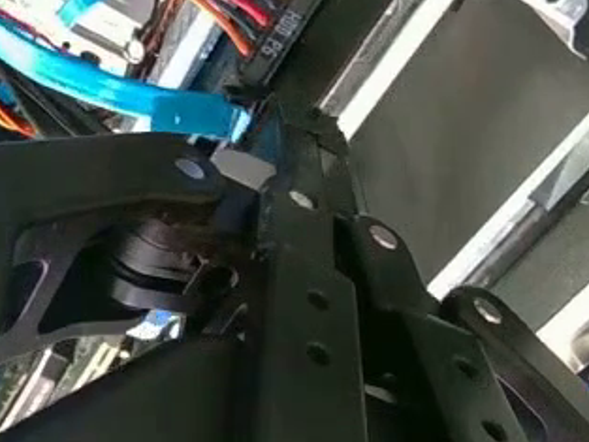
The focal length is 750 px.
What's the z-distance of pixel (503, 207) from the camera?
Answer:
About 171 millimetres.
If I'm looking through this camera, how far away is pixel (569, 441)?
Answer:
About 104 millimetres.
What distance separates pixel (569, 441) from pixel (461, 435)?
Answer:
About 29 millimetres.
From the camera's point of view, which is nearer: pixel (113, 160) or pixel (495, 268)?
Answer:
Pixel (113, 160).
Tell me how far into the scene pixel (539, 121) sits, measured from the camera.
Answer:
About 183 millimetres.
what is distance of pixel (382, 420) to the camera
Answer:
About 91 millimetres.
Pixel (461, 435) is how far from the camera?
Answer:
About 83 millimetres.
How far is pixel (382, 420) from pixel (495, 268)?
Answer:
About 93 millimetres.
